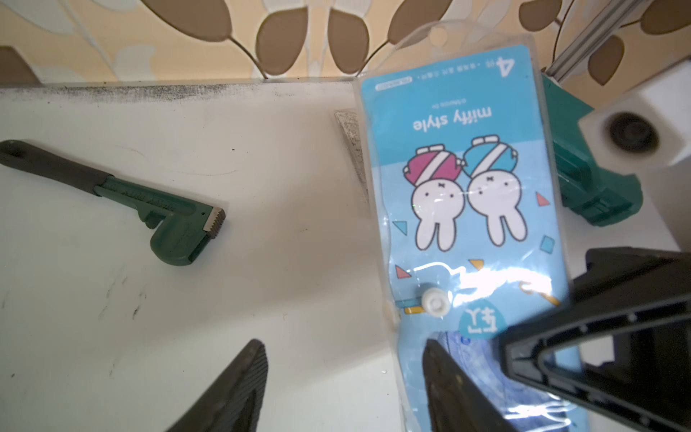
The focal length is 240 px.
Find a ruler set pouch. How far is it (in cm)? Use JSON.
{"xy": [459, 159], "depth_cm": 11.3}
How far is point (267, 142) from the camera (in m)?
0.317
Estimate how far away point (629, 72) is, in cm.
48.9
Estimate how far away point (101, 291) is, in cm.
21.3
